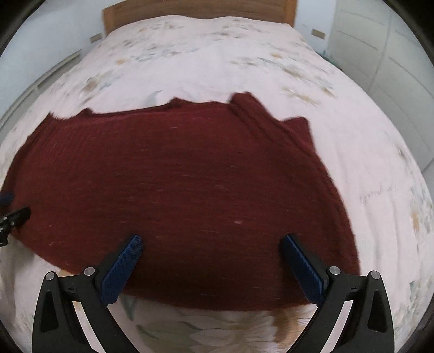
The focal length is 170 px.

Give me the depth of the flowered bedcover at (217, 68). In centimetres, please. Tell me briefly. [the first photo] Roughly 31.6 cm.
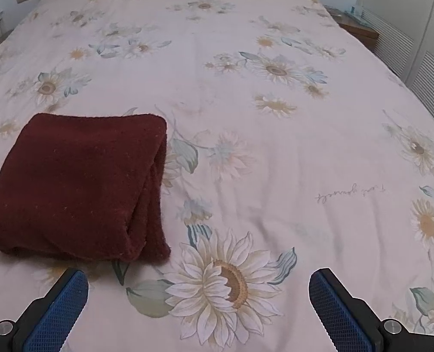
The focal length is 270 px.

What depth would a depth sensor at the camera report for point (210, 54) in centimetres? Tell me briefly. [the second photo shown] Around 64.1 cm.
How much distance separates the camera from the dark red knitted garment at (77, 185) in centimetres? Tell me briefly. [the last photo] 27.1 cm.
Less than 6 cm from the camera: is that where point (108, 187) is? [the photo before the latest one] No
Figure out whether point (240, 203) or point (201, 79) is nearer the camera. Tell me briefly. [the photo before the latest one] Point (240, 203) is closer.
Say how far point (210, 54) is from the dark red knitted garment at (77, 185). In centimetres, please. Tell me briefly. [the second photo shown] Approximately 51.3 cm.
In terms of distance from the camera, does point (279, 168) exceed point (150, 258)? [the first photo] Yes
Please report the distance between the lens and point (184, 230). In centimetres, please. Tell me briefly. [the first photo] About 11.5 cm.
